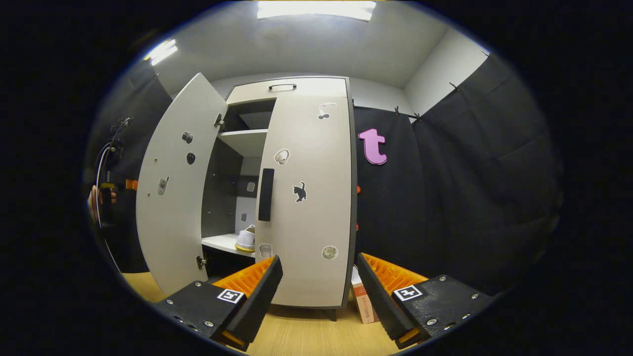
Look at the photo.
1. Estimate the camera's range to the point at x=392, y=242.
30.4 inches
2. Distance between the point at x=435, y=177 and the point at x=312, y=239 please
32.3 inches
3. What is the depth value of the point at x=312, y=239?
14.7 inches
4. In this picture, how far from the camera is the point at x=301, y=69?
59.5 inches
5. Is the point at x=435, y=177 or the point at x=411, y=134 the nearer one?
The point at x=435, y=177
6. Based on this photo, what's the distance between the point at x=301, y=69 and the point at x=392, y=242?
88.1 inches
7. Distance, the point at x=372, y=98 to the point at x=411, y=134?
35.4 inches
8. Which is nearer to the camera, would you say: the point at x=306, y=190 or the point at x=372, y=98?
The point at x=306, y=190
